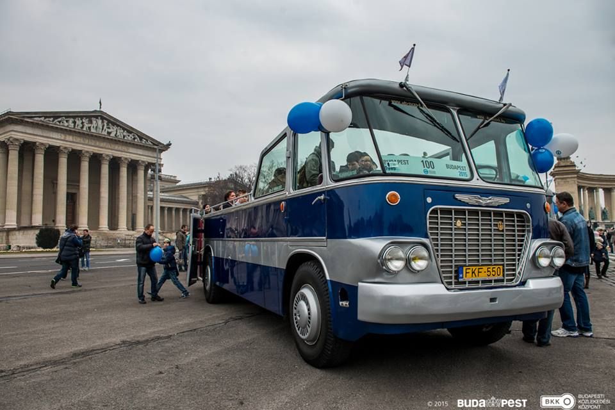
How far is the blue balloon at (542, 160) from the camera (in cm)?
560.2
